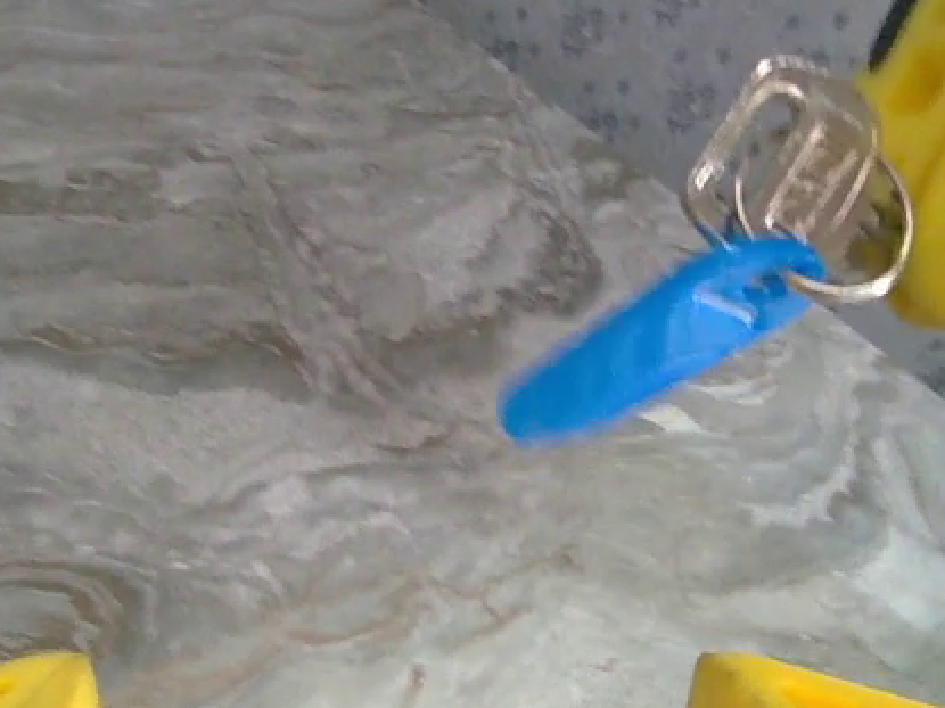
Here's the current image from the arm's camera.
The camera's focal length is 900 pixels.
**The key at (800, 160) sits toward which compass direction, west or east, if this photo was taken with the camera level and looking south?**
west

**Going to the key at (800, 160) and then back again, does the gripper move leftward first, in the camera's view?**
no

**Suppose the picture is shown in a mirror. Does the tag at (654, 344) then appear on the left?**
yes

